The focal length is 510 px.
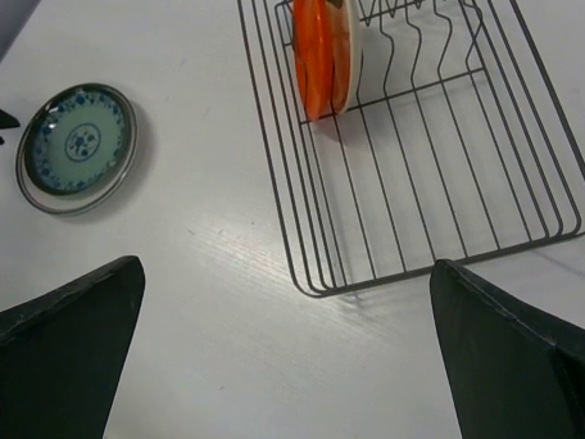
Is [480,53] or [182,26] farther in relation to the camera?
[182,26]

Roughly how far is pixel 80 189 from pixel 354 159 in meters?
0.337

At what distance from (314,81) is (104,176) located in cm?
28.8

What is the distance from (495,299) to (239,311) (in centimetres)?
46.1

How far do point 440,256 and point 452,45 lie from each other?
24.3cm

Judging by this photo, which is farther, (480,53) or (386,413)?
(480,53)

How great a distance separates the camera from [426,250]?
508mm

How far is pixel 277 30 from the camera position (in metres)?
0.630

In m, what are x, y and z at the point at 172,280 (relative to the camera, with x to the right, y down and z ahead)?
(-0.136, 0.069, 0.580)

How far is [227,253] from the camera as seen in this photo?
0.569 m

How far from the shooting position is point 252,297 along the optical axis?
54.8cm

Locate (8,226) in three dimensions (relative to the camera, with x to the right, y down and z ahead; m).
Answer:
(-0.375, 0.009, 0.668)

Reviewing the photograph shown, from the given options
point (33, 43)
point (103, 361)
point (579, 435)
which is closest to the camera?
point (579, 435)

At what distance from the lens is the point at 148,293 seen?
0.584 meters

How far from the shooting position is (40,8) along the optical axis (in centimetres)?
76.4

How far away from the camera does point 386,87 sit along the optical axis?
0.566 meters

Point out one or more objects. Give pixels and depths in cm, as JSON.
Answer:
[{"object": "rack", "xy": [458, 249], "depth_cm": 49.9}]

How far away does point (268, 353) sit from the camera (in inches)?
20.74
